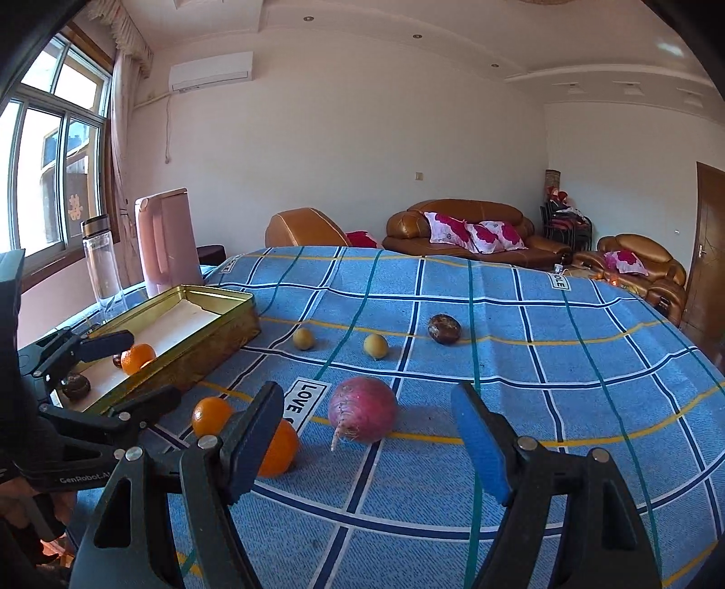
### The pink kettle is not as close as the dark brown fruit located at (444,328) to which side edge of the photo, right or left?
right

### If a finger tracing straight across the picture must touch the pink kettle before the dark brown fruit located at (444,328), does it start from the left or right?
left

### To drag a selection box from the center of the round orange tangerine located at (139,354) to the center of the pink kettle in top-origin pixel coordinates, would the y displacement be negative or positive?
negative

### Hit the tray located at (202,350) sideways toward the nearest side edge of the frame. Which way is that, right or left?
left

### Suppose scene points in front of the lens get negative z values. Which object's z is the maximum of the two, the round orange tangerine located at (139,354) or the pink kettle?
the round orange tangerine

